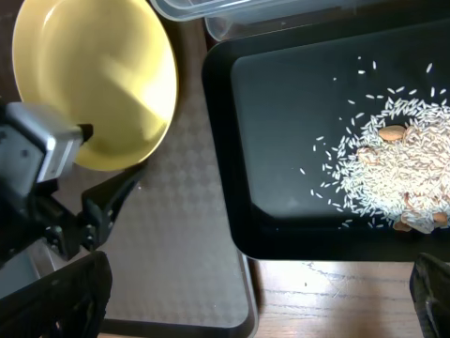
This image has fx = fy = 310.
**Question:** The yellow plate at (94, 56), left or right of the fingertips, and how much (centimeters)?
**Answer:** 16.4 centimeters left

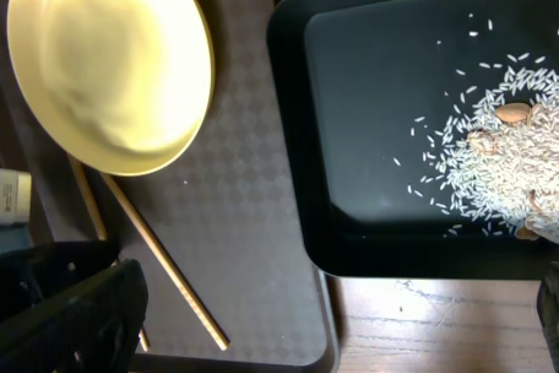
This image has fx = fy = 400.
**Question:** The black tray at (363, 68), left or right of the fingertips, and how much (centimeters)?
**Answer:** 1.6 centimeters right

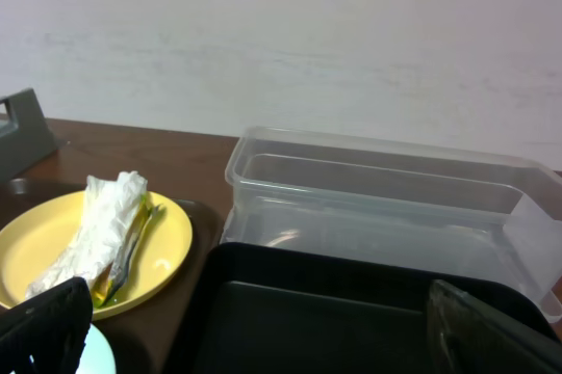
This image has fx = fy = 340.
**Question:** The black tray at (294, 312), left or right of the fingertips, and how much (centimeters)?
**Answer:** 3.5 centimeters right

